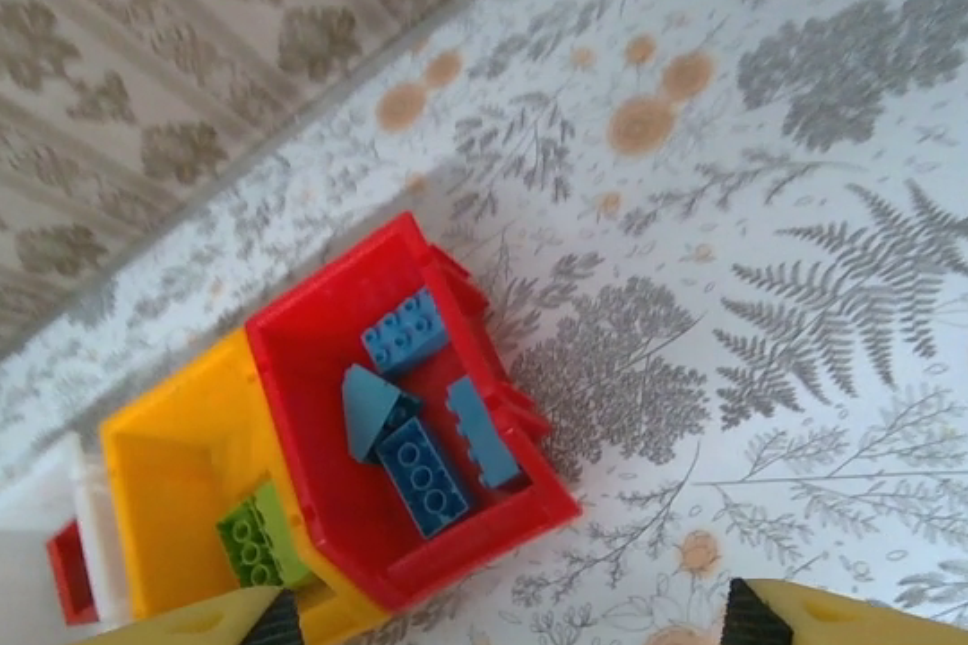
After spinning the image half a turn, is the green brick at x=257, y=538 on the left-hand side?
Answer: No.
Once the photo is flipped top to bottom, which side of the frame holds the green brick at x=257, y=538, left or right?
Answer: Left.
